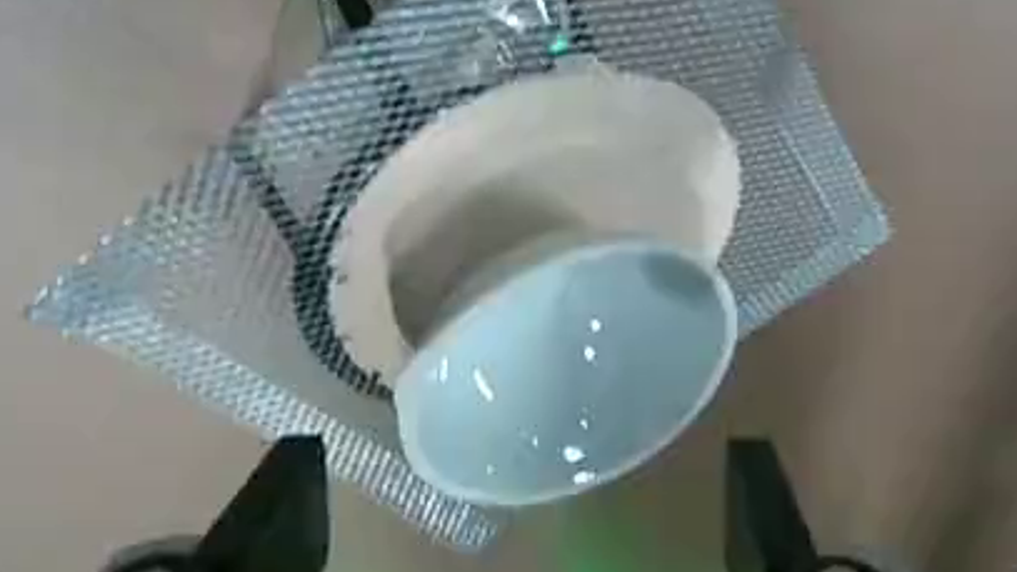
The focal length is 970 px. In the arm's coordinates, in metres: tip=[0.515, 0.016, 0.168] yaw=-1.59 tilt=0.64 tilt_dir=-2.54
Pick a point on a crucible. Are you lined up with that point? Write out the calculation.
Crucible: at (558, 358)
Where the gripper would land if lowered straight down: (490, 383)
Gap right in the image ≈ 0.013 m
Gap up in the image ≈ 0.000 m
Image right, in the arm's axes = (cos(yaw), sin(yaw)) = (cos(-1.59), sin(-1.59)) = (-0.019, -1.000)
Image up, in the arm's axes = (-sin(yaw), cos(yaw)) = (1.000, -0.019)
Move = gap right × image right + gap up × image up = 0.013 × (-0.019, -1.000) + 0.000 × (1.000, -0.019) = (0.000, -0.013) m
Goal = tip + move = (0.515, 0.016) + (0.000, -0.013) = (0.515, 0.003) m
Distance to move = √(0.000² + (-0.013)²) = 0.013 m
Lined up (within 0.02 m)? 0.013 < 0.02, so yes
